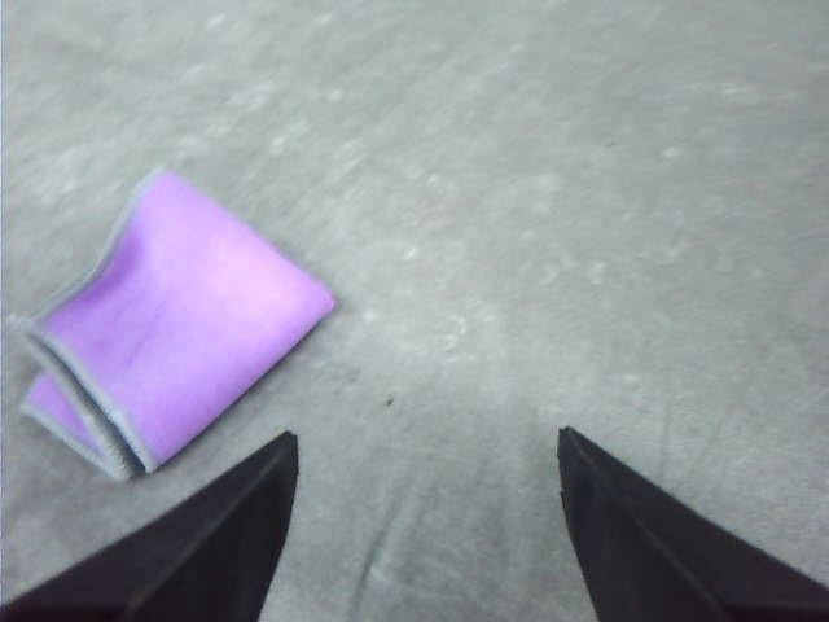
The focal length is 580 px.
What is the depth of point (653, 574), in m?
0.082
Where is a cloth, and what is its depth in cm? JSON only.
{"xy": [175, 325], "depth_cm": 31.5}
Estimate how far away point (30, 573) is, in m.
0.252
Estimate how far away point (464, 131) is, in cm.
42.5
